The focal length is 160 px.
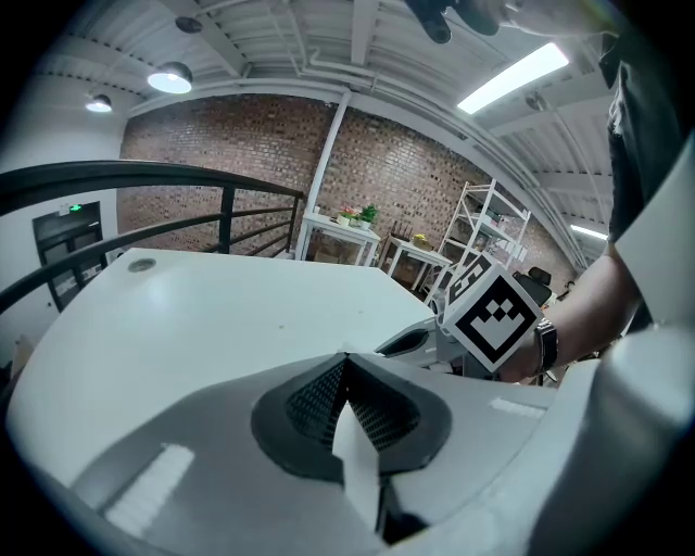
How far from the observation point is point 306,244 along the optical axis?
2.13 m

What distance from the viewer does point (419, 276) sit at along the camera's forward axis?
2.65m

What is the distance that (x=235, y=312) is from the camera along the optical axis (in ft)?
0.73

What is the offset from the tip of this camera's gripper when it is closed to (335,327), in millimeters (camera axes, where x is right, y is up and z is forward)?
(-31, -36, 160)

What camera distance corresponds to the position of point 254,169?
6.486 feet

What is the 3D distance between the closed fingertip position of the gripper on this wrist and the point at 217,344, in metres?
0.18

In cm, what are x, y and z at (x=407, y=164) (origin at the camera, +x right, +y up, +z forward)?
(85.0, 159.7, 202.8)

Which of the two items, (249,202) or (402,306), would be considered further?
(249,202)

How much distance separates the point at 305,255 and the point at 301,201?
80.2 cm

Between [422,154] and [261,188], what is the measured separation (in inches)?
88.99

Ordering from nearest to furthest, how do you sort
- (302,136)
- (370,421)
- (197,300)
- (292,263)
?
1. (370,421)
2. (197,300)
3. (292,263)
4. (302,136)

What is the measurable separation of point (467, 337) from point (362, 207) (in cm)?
240.0

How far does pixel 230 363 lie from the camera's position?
15.3 cm

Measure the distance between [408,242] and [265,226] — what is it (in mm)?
2163

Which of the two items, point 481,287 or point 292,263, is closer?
point 481,287

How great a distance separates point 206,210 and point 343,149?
239.3cm

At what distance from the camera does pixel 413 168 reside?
6.722 feet

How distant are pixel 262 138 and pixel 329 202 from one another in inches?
55.98

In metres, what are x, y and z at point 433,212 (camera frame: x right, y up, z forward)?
(1.324, 0.979, 2.297)

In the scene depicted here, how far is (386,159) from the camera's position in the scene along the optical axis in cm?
200.0

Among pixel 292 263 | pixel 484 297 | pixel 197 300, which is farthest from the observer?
pixel 292 263

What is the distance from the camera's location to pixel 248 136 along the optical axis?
1757 mm

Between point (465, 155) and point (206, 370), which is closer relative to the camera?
point (206, 370)

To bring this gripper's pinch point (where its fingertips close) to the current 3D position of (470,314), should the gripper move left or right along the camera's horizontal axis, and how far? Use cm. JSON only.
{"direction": "right", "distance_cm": 8.3}

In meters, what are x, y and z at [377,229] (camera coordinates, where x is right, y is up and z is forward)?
(0.431, 0.685, 2.399)

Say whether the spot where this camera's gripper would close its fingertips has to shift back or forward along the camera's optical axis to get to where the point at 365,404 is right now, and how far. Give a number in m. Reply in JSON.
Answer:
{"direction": "back", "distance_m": 0.028}

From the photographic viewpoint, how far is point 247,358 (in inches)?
6.58
